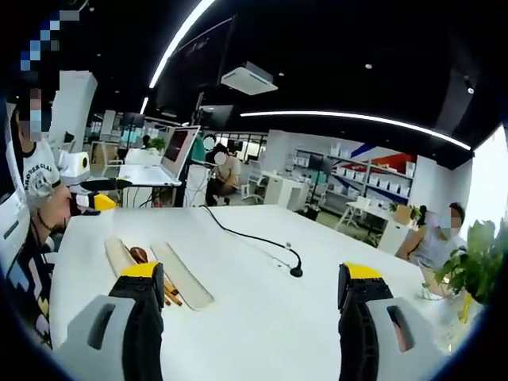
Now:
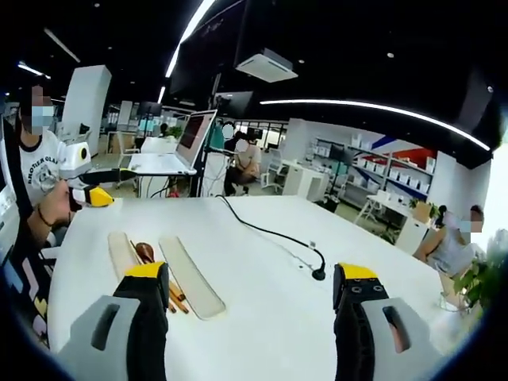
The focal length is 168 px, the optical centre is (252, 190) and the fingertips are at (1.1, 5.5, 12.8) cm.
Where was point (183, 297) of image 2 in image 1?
[176, 292]
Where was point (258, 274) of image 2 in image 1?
[241, 272]
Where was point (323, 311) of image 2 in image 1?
[302, 304]
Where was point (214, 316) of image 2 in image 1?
[205, 307]
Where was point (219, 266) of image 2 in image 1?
[206, 266]
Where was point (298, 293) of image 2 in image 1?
[279, 289]
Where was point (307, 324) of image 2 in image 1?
[289, 314]
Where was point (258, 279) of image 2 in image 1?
[241, 277]
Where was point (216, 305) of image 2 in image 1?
[206, 298]
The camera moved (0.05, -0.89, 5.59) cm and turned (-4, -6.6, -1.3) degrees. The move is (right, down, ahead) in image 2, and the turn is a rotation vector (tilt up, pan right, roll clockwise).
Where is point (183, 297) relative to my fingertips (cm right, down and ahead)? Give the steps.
In image 1: (176, 292)
Lens distortion: large, but it mostly cancels out here
With the camera's turn undone = (176, 292) rotated by (4, 6.6, 1.3) degrees = (199, 271)
Disparity in y = 271 − 297 = -26 px
Pixels from centre = 271 − 190 = 81 px
Depth = (focal length × move down − pixels from centre × move ahead) ÷ disparity = (168 × (-0.89) − 81 × 5.59) ÷ (-26) = (-149.52 − 452.79) ÷ (-26) = -602.31 ÷ (-26) = 23.2 cm
Right of the camera ≈ -12.0 cm
Down from the camera ≈ 18.8 cm
From the fingertips = (right, down, depth) − fingertips = (-12.0, 18.8, 23.2) − (1.1, 5.5, 12.8) = (-13.1, 13.3, 10.4) cm
Would the fingertips close on that exact spot? no
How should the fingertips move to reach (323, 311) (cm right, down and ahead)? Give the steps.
In image 1: (302, 304)
Lens distortion: too large to triangulate
Estimated depth ≈ 25.1 cm
Right of the camera ≈ 14.5 cm
Down from the camera ≈ 24.6 cm
From the fingertips = (right, down, depth) − fingertips = (14.5, 24.6, 25.1) − (1.1, 5.5, 12.8) = (13.4, 19.1, 12.3) cm
Would the fingertips close on that exact spot? no
